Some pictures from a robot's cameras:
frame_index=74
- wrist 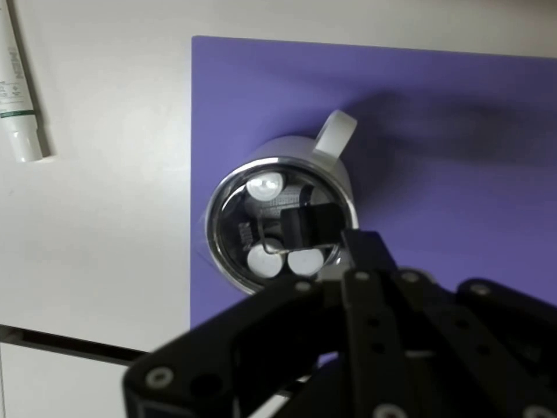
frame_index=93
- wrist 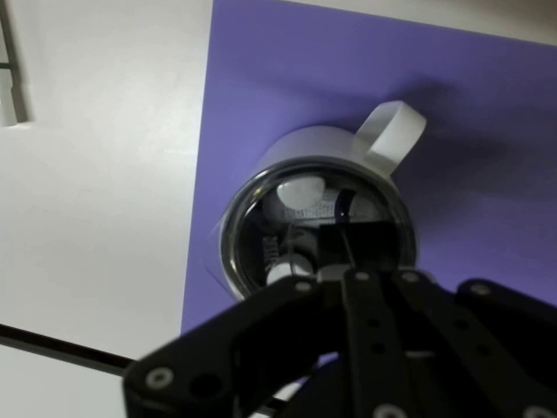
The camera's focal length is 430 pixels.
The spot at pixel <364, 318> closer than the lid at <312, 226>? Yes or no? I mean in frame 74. yes
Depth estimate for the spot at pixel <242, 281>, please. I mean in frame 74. Roughly 25.0cm.
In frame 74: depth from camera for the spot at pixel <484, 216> Somewhere near 31.9cm.
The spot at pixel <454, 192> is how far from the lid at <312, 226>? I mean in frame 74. About 14.0cm, straight-line.
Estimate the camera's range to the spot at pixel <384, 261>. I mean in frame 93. Estimated at 14.3cm.
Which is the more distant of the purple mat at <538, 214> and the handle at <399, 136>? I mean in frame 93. The purple mat.
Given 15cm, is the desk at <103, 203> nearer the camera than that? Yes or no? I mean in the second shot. no
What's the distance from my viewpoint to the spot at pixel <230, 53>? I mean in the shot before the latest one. Around 30.5cm.
